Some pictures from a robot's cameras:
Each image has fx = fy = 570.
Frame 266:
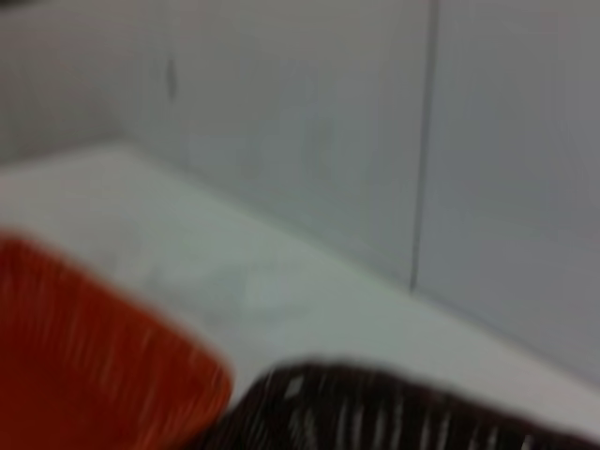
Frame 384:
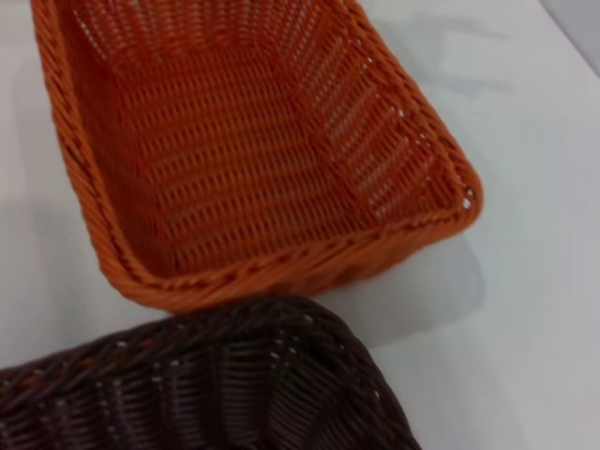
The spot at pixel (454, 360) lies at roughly 34.6 cm from the camera.
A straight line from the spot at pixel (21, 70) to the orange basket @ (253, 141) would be 18.7 cm long.
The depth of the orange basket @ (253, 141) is 40.6 cm.
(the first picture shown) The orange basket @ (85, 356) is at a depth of 41.6 cm.
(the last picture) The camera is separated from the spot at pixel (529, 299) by 37.7 cm.
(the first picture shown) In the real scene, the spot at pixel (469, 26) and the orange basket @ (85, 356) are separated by 37.1 cm, point to point.
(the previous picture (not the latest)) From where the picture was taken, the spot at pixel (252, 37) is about 59.3 cm away.
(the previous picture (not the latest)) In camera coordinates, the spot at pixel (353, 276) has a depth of 59.2 cm.
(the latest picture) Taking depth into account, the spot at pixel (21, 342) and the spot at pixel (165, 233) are 10.0 cm apart.
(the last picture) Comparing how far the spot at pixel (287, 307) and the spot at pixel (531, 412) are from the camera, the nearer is the spot at pixel (287, 307).
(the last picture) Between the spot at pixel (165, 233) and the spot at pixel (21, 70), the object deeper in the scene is the spot at pixel (21, 70).
